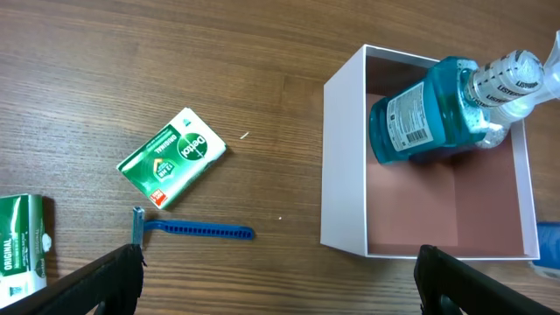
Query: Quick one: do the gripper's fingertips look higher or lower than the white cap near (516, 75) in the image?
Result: In the image, the gripper's fingertips appear lower than the white cap near (516, 75).
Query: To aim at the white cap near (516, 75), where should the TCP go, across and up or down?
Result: Move 156 millimeters right and 40 millimeters up to align with the white cap near (516, 75).
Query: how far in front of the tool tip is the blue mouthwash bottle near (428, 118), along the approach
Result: Still 174 millimeters.
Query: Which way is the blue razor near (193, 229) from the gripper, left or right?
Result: Left, no doubt.
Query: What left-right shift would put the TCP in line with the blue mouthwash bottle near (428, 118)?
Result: Best guess: 134 millimeters right.
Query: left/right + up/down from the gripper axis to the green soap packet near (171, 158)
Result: The sideways and vertical offset from the gripper's axis to the green soap packet near (171, 158) is 100 millimeters left and 44 millimeters down.
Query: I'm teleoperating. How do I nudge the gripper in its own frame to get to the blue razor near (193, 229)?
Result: The TCP reaches the blue razor near (193, 229) after a tool-frame translation of 84 millimeters left, 114 millimeters down and 149 millimeters forward.
